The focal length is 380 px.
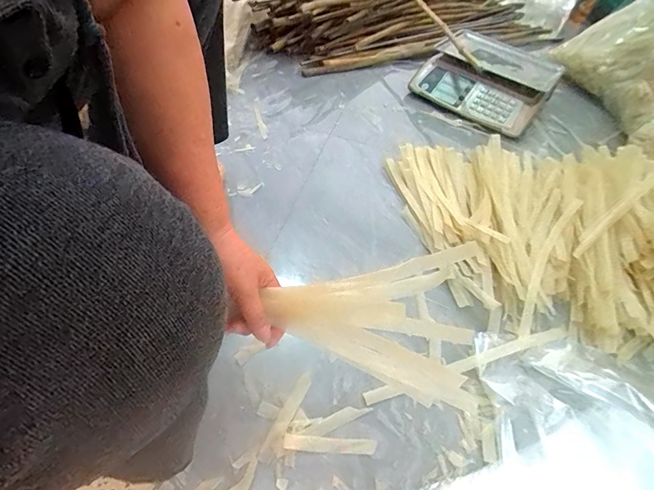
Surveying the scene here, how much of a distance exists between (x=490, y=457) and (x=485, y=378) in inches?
4.02

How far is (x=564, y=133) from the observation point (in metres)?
1.08

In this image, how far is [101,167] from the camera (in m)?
0.17

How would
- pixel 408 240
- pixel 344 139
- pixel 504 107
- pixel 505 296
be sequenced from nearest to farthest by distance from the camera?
pixel 505 296 → pixel 408 240 → pixel 344 139 → pixel 504 107

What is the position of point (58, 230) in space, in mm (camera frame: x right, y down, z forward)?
(-122, -7, 173)

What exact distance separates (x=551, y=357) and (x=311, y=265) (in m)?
0.40

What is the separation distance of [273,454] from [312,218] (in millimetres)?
413

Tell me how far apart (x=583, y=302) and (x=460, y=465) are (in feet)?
1.18

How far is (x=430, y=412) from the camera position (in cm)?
51.8

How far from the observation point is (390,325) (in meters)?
0.39

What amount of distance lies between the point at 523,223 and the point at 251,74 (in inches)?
33.03

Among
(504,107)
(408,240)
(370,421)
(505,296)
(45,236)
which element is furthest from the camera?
(504,107)

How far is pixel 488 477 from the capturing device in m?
0.47

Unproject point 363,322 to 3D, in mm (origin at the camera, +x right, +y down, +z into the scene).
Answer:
(38, 81, 396)

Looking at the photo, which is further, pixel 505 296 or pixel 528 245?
pixel 528 245

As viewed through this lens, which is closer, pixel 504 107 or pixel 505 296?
pixel 505 296

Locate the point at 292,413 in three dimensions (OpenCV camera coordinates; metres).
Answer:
(-0.044, 0.217, 0.490)

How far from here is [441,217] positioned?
0.74 m

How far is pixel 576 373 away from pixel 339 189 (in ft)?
1.70

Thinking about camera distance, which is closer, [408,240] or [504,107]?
[408,240]

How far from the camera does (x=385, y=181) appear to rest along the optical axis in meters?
0.84

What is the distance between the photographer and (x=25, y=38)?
182 millimetres

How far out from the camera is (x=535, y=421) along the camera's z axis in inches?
19.68
